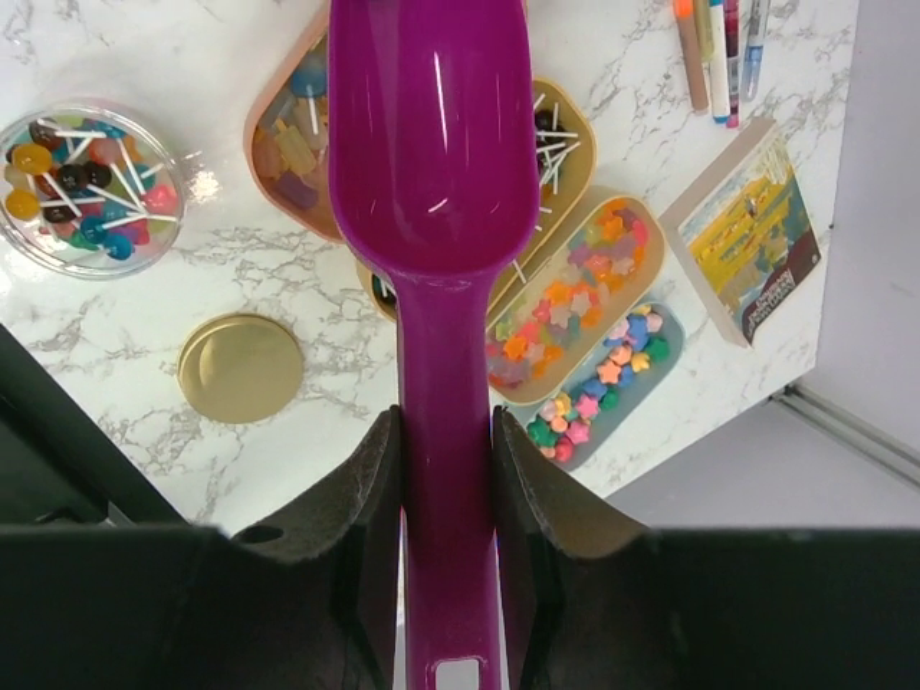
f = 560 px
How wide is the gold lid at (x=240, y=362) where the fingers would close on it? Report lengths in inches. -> The gold lid at (x=240, y=362): about 3.3 inches.
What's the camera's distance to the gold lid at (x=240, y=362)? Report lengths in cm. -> The depth is 39.2 centimeters.
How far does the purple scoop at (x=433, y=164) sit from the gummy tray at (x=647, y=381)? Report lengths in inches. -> Close to 18.6 inches.
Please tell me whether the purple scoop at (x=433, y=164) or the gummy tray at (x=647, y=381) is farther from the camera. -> I'd go with the gummy tray.
